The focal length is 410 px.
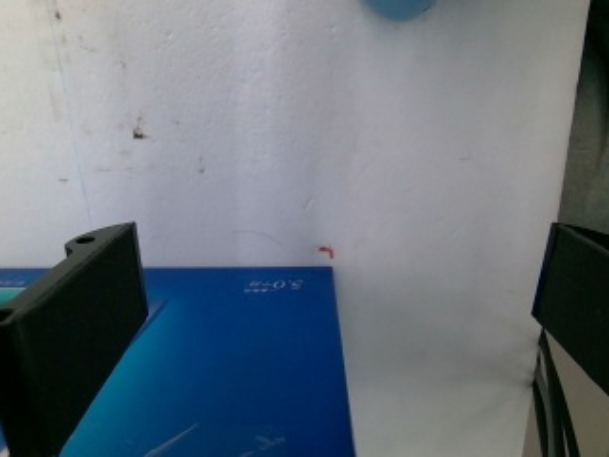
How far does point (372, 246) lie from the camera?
10.29 inches

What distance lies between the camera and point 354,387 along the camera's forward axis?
0.29 meters

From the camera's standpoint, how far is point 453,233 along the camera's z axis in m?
0.26

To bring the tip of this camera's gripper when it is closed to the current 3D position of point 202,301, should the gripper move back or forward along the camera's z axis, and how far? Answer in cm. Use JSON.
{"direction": "forward", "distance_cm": 10.7}

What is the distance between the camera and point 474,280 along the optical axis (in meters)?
0.27

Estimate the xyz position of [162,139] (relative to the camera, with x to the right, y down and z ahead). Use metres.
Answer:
(-0.084, -0.052, 0.244)

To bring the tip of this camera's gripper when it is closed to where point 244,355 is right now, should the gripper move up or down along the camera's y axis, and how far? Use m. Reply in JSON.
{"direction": "down", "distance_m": 0.046}

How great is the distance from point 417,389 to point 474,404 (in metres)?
0.04

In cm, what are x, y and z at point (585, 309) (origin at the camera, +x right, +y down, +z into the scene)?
(5.7, 1.6, 8.4)

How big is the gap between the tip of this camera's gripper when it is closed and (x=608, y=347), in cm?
6.2

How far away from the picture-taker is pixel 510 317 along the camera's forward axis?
27.5cm

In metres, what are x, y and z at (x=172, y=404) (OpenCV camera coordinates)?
(-0.047, 0.062, 0.146)

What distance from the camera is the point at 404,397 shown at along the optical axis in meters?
0.29

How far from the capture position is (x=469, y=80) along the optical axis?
0.766 ft

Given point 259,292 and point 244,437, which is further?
point 259,292

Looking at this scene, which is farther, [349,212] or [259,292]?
[349,212]

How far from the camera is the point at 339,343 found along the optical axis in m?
0.18

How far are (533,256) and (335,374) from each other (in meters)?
0.17

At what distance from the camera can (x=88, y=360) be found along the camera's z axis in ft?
0.25

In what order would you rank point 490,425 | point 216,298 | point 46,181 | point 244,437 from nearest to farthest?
point 244,437
point 216,298
point 46,181
point 490,425

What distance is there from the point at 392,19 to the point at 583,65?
21.7 centimetres

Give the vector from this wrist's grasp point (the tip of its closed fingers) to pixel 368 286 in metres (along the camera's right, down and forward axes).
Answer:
(0.032, 0.030, 0.155)

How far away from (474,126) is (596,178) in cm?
16.1

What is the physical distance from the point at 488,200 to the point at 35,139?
0.907ft

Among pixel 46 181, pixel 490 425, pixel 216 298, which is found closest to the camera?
pixel 216 298

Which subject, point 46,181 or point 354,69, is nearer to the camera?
point 354,69

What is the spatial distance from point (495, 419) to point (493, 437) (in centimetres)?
1.5
